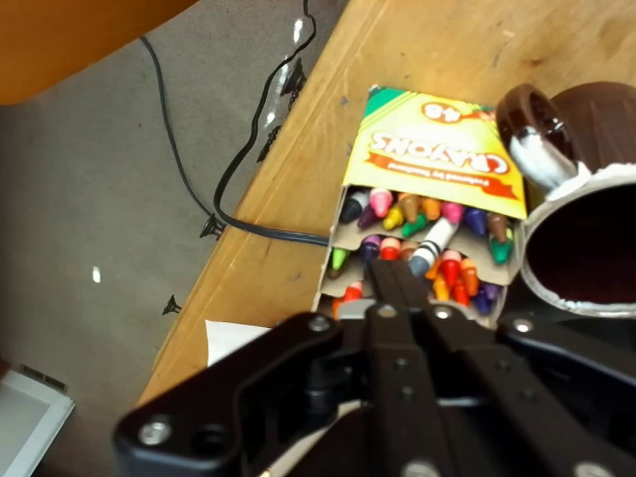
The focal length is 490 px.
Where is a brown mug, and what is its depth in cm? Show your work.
Location: (621, 232)
Endpoints: (595, 83), (633, 315)
Span in pixels = √((633 − 595)² + (315 − 83)²) = 235 px
True span ≈ 10.2 cm
Distance = focal length × true span ÷ span in pixels = 490 × 10.2 ÷ 235 = 21.3 cm
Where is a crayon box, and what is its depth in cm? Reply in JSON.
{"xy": [429, 153], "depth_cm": 21.4}
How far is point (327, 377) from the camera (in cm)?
12.2
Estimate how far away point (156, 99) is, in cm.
125.0
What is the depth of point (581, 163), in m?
0.177
